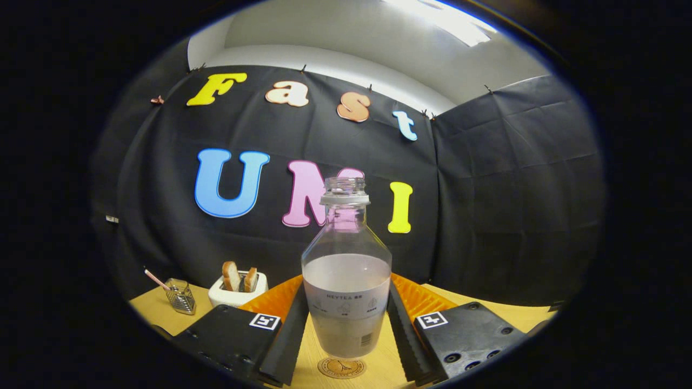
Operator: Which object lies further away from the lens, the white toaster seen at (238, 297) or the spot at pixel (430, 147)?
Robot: The spot at pixel (430, 147)
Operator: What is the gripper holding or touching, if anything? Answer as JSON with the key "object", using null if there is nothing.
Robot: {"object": "clear plastic bottle"}
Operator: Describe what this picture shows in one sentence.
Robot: A fisheye view shows a gripper around a clear, uncapped plastic bottle above a wooden table, with a white toaster holding bread, a small holder with a pencil-like stick, and a black backdrop with colourful letters spelling "Fast UMI".
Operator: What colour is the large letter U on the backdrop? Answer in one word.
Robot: Blue
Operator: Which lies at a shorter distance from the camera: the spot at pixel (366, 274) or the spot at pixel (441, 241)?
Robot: The spot at pixel (366, 274)
